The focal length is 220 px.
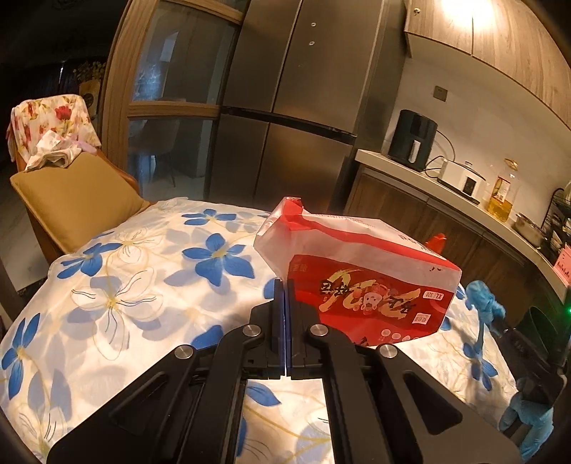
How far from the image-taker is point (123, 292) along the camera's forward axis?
0.178 meters

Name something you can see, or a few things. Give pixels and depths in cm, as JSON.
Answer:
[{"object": "red-and-white pack", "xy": [360, 275], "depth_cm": 12.6}]

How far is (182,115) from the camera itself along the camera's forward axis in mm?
865

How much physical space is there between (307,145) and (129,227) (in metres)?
0.688

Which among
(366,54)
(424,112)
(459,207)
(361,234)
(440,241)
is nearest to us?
(361,234)

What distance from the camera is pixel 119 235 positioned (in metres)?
0.269

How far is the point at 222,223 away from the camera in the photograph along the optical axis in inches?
14.85

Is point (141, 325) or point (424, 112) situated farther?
point (424, 112)

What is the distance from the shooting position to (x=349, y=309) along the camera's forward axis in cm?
13.3

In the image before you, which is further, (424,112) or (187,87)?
(424,112)

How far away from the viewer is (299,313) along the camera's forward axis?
0.297 ft

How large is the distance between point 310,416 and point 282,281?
0.403ft

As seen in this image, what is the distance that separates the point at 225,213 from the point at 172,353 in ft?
1.251

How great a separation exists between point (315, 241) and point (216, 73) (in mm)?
1232

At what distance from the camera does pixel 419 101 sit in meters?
0.975

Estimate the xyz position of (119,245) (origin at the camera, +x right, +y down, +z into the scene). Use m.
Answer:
(-0.225, 0.016, 0.240)

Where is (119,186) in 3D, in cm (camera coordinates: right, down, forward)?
(-52.9, -15.2, 55.5)

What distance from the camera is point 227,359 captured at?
61mm
